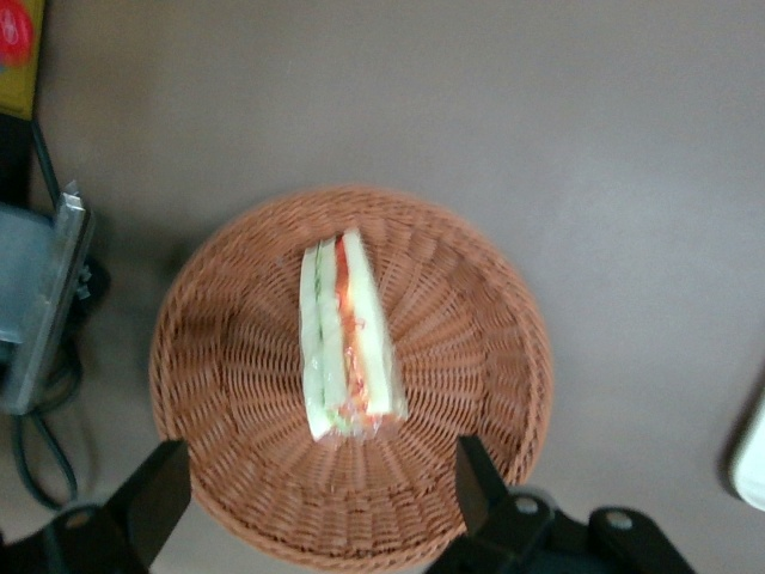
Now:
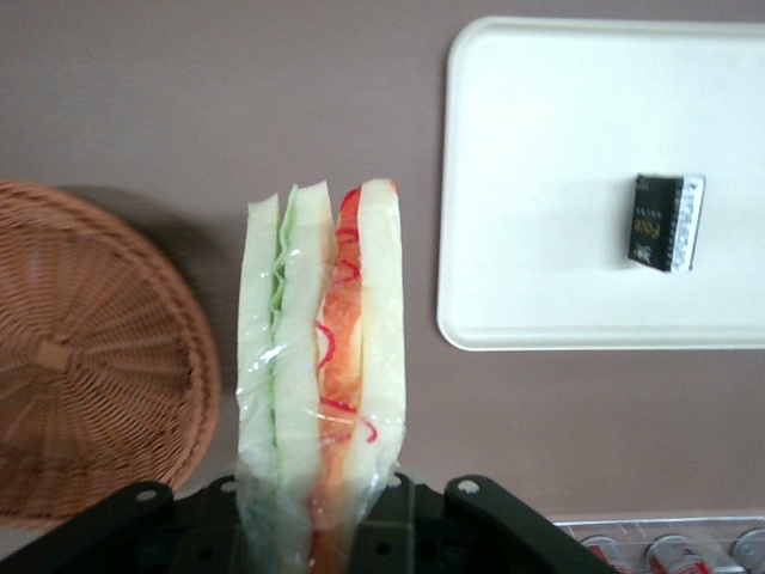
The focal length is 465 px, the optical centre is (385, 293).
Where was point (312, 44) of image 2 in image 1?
[725, 171]
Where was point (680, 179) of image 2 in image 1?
out of view
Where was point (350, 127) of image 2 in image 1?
[727, 255]
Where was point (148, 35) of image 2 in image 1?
[581, 115]
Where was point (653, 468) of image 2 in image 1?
out of view
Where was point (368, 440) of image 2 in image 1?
moved
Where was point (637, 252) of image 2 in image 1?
out of view
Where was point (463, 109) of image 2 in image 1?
out of view
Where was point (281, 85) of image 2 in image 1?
[680, 197]
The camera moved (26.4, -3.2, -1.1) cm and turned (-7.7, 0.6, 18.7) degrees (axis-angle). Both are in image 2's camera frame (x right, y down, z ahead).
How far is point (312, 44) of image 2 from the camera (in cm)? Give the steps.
Match in image 1: (725, 171)
Lens distortion: small
Corrected for the turn = (725, 171) rotated by (7.7, -0.6, -18.7) degrees = (668, -6)
Disparity in x = 668 − 312 = 356 px
Pixels from centre = 668 − 385 = 283 px
Depth = (focal length × move right − pixels from centre × move ahead) / disparity = (465 × 26.4 − 283 × (-1.1)) / 356 = (12276 − (-311.3)) / 356 = 12587.3 / 356 = 35.4 cm
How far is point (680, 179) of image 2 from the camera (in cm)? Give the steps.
Match in image 1: out of view, so can't triangulate
Depth ≈ 33.8 cm
